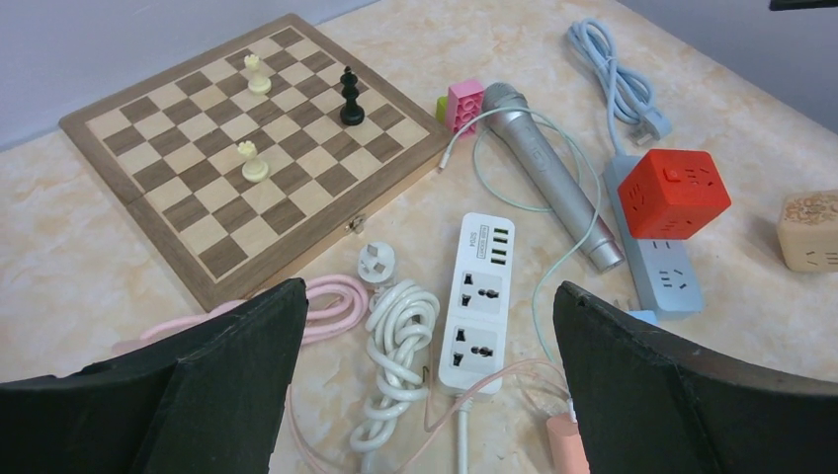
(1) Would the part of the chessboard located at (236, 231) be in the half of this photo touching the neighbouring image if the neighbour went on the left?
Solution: Yes.
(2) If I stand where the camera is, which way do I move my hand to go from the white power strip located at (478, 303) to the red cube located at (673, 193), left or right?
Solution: Right.
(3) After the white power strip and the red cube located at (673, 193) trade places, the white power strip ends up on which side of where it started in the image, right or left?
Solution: Right.
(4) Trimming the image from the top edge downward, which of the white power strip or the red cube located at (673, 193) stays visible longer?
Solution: The white power strip.
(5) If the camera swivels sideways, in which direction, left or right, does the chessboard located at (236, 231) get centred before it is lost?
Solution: Left.
